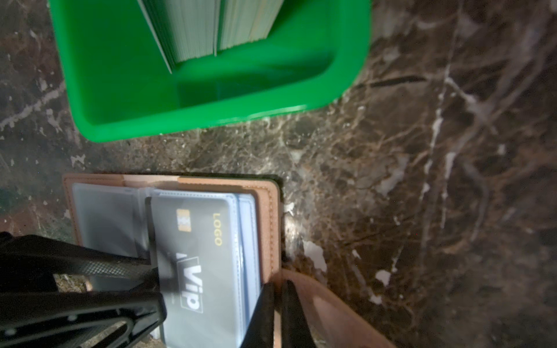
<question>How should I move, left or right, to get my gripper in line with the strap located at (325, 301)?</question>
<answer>Right.</answer>
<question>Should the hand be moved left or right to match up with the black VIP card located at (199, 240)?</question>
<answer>Left.</answer>
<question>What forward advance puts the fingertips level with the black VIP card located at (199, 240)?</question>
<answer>0.6 in.</answer>
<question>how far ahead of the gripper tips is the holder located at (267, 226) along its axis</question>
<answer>0.4 in.</answer>
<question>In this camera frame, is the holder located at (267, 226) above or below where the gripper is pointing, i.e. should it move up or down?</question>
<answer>Up.</answer>
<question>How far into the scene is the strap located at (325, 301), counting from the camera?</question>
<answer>3.4 in.</answer>
